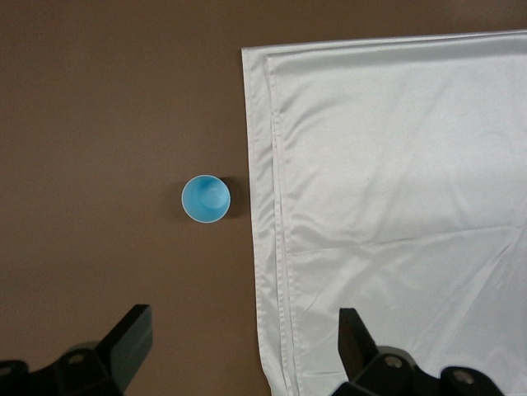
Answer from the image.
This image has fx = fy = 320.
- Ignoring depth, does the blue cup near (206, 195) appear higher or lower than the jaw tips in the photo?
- In the photo, the blue cup near (206, 195) appears higher than the jaw tips.
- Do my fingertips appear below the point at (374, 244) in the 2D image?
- Yes.
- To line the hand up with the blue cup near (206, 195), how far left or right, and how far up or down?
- It needs 10.0 cm left and 3.5 cm up.
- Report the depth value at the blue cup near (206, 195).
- Close to 58.7 cm.
